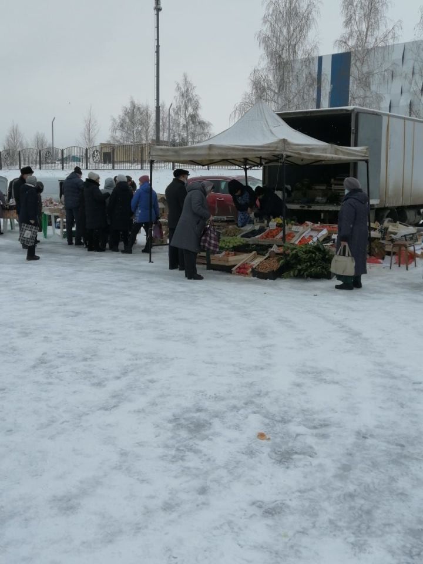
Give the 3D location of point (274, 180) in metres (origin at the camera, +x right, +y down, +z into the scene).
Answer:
(1.60, -2.58, 15.34)

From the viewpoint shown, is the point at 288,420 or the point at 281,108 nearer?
the point at 288,420

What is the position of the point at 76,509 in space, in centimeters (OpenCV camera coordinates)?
(-71, 120, 317)

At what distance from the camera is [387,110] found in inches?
1656

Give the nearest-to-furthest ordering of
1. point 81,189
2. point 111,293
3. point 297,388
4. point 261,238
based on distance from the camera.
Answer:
1. point 297,388
2. point 111,293
3. point 261,238
4. point 81,189

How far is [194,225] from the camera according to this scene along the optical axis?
9945 millimetres

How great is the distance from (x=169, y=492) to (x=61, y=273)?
25.1ft

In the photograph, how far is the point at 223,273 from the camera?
1095 centimetres

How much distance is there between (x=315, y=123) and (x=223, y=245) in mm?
5133

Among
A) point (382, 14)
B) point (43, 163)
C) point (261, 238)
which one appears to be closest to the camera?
point (261, 238)

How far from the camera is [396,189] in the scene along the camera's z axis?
46.3ft

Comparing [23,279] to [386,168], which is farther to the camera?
[386,168]

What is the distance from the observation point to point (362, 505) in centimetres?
324

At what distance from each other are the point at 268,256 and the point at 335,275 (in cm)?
171

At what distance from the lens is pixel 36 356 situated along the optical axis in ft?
18.8

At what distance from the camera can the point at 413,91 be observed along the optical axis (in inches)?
1553

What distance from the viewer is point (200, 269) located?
11.5m

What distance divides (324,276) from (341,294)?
1280 mm

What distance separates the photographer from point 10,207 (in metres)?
17.1

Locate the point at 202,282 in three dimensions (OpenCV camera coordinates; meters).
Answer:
(-0.14, 0.01, 9.87)

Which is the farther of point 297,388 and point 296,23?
point 296,23

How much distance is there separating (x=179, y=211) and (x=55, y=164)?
3408cm

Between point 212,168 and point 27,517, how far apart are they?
35460mm
